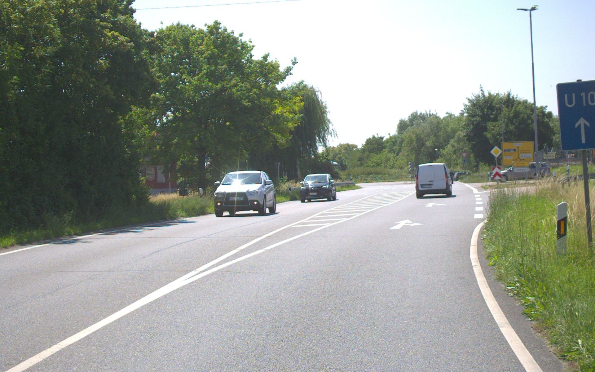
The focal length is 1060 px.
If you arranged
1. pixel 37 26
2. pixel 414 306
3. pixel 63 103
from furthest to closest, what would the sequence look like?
1. pixel 63 103
2. pixel 37 26
3. pixel 414 306

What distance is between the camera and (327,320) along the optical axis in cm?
1046

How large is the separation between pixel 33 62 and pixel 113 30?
100 inches

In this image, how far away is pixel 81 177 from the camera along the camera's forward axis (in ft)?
104

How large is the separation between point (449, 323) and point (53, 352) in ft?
12.4

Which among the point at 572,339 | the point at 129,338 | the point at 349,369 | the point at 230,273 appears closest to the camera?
the point at 349,369

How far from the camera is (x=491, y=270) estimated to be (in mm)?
15242

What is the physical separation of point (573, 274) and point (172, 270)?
6.32m

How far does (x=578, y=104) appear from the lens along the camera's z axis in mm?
13897

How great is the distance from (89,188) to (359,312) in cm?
2279

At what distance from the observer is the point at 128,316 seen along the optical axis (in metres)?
10.7

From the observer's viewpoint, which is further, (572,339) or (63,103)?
(63,103)

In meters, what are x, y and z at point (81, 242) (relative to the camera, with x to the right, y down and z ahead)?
(-4.30, 1.21, 21.30)

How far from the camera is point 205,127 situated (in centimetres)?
6687

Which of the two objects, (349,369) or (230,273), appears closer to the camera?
(349,369)

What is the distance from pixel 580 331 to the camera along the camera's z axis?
8720mm

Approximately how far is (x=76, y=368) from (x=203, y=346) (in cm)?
128

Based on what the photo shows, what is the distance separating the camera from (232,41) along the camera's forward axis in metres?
69.2

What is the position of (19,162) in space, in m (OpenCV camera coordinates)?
(-7.18, -0.50, 27.60)

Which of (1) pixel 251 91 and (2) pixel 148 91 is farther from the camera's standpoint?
(1) pixel 251 91

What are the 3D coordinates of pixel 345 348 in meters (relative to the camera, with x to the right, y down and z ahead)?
(0.41, 1.38, 8.85)

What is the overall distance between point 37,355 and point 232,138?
64.0 metres

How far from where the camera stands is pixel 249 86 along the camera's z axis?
65785 millimetres
